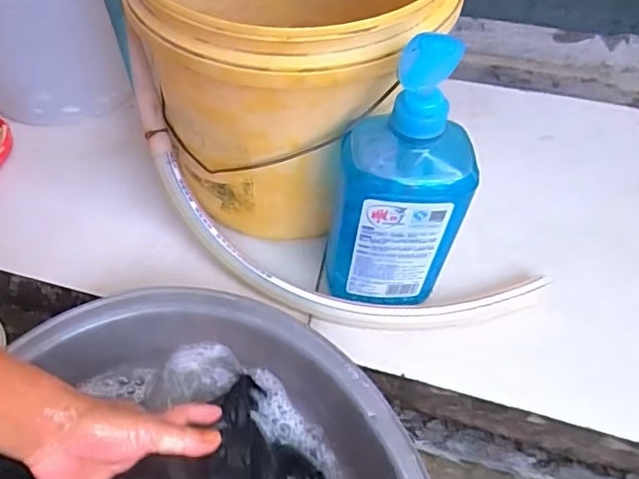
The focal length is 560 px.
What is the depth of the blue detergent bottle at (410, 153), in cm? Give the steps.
Endpoints: (429, 33), (389, 305)
True size ≈ 20.6 cm
Size in the image = √((429 - 389)² + (305 - 33)²) = 275 px
Depth = focal length × true size / size in the image = 560 × 20.6 / 275 = 41.9 cm
